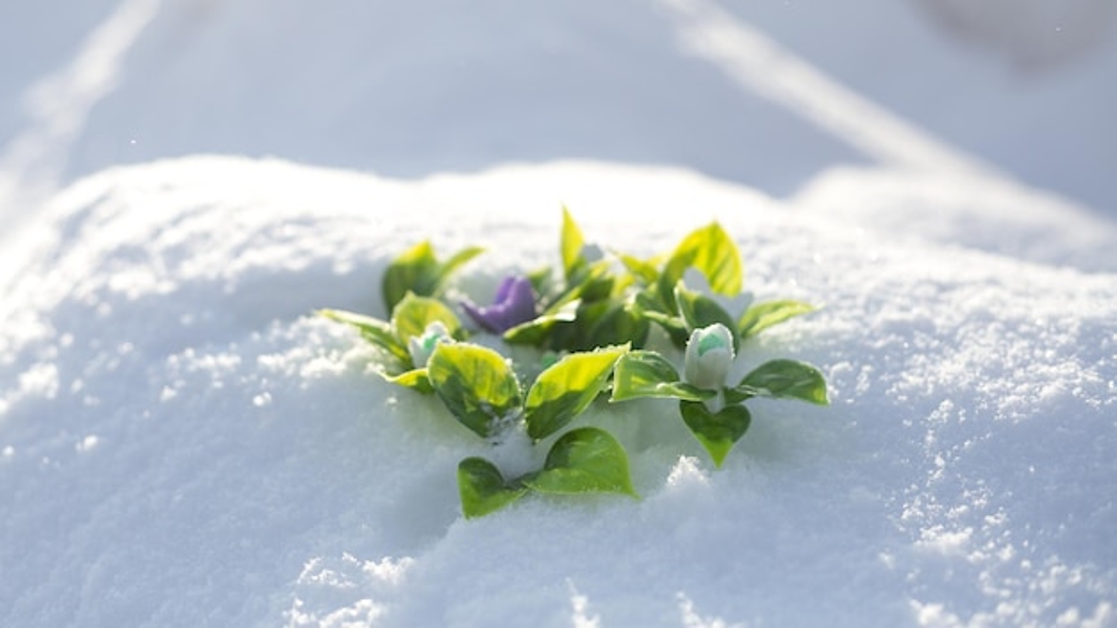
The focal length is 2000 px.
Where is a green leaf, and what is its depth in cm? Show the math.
Pixel: (584, 464)
Endpoints: (525, 479), (627, 461)
Size in pixels = √((627 − 525)² + (479 − 461)²) = 104 px
Actual size ≈ 3.1 cm
Depth = focal length × actual size ÷ size in pixels = 2000 × 3.1 ÷ 104 = 59.6 cm
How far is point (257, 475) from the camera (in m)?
0.631
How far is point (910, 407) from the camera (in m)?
0.622
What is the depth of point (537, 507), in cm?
59.5
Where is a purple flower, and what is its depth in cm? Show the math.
Pixel: (505, 305)
Endpoints: (475, 322), (532, 291)
Size in pixels = √((532 − 475)² + (322 − 291)²) = 65 px
Actual size ≈ 2.2 cm
Depth = focal length × actual size ÷ size in pixels = 2000 × 2.2 ÷ 65 = 67.7 cm
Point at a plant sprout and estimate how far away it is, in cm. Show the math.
Pixel: (580, 355)
Endpoints: (320, 313), (812, 366)
Size in pixels = √((812 − 320)² + (366 − 313)²) = 495 px
Actual size ≈ 15.6 cm
Depth = focal length × actual size ÷ size in pixels = 2000 × 15.6 ÷ 495 = 63.0 cm
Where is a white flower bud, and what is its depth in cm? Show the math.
Pixel: (709, 357)
Endpoints: (702, 388), (718, 323)
Size in pixels = √((718 − 702)² + (388 − 323)²) = 67 px
Actual size ≈ 2.0 cm
Depth = focal length × actual size ÷ size in pixels = 2000 × 2.0 ÷ 67 = 59.7 cm
